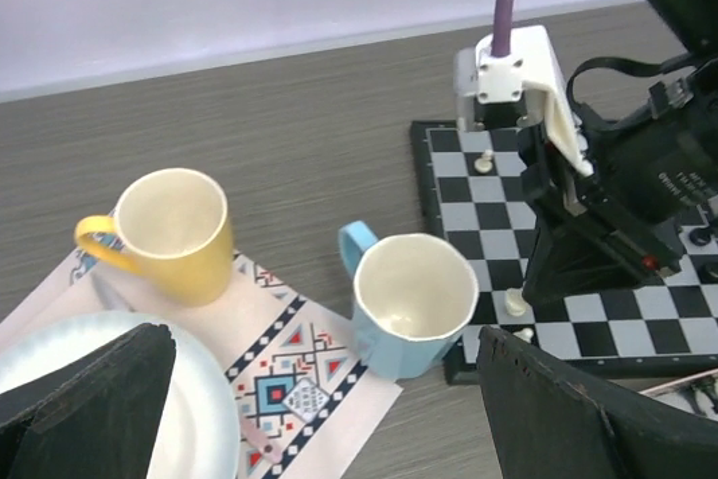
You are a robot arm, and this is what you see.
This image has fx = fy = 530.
(1) Does moving the blue cup located at 413,283 a short way to the right in the image take it farther from the yellow cup located at 171,219? Format: JSON
Solution: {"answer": "yes"}
(2) If the blue cup located at 413,283 were pushed directly away from the yellow cup located at 171,219, would it move to the right or left in the image? Format: JSON
Solution: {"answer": "right"}
